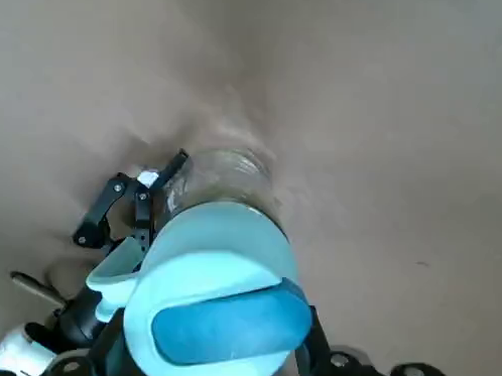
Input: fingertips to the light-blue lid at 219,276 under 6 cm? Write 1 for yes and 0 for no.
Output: 1
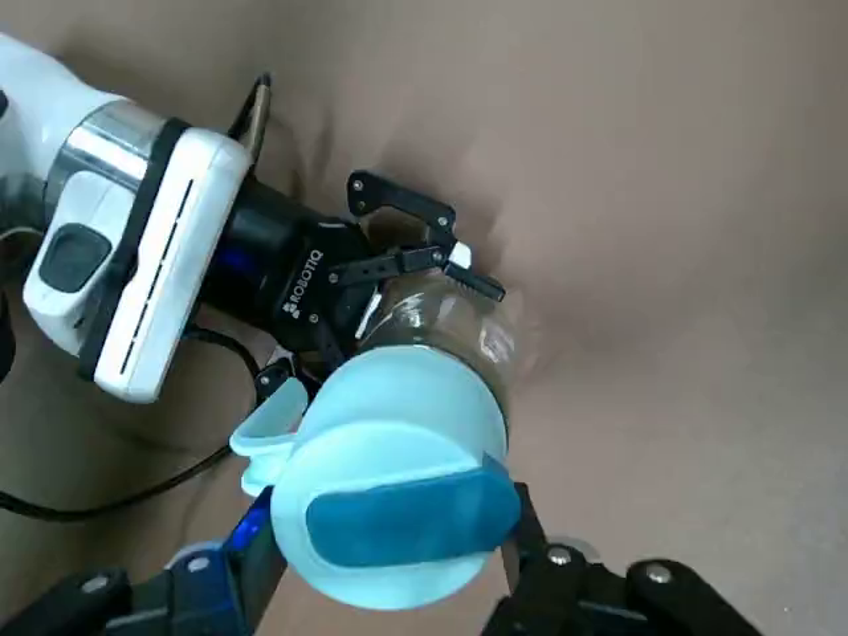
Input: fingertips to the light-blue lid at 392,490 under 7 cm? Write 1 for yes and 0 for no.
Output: 1
